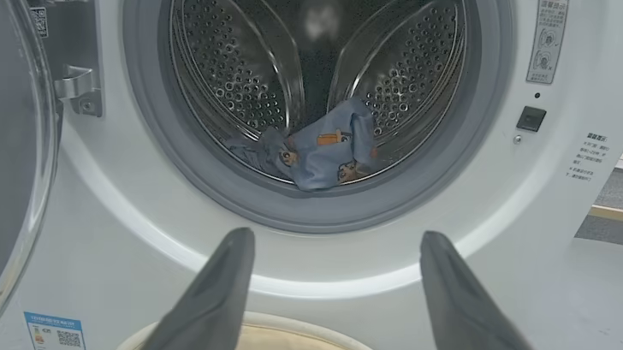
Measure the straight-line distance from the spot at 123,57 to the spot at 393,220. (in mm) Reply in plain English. Around 298 mm.
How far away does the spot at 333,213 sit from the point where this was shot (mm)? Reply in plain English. It's roughly 467 mm from the lens.
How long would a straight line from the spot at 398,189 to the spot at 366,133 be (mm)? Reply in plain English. Roughly 87 mm.
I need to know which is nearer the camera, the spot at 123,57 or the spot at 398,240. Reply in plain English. The spot at 123,57 is in front.
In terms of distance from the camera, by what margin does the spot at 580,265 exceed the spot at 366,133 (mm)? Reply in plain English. Close to 509 mm.
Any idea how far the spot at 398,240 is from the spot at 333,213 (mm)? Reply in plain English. It's about 79 mm.
